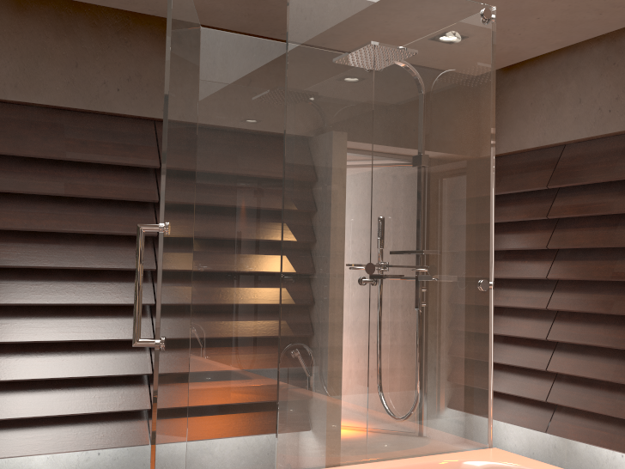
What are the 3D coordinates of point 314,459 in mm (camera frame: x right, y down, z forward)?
(8, 739, 2517)

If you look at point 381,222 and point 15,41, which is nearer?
point 381,222

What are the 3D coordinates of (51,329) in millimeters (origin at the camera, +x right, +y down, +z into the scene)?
(-1349, 489, 3988)

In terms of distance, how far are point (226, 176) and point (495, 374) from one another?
2.70 metres

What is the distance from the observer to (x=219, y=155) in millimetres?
3342

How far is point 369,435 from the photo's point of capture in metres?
2.62

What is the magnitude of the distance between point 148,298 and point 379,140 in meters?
2.03

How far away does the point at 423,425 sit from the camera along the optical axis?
273 centimetres

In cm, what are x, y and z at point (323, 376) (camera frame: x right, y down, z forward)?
(4, 47, 254)

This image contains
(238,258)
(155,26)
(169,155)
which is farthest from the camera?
(155,26)

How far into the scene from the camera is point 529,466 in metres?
2.57

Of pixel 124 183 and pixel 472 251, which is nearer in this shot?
pixel 472 251

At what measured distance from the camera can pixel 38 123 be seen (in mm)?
4065

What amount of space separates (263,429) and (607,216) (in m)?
2.40

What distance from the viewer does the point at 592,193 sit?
14.7ft

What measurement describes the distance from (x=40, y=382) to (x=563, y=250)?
3131 millimetres

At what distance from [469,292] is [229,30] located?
249cm

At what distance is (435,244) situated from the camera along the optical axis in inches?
109

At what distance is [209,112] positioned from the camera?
3.33 meters

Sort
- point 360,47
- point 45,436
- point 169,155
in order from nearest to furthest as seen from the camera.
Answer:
point 169,155 < point 360,47 < point 45,436

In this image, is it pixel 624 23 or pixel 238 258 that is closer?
pixel 238 258

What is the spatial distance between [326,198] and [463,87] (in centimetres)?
74

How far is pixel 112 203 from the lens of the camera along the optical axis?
4.22 metres
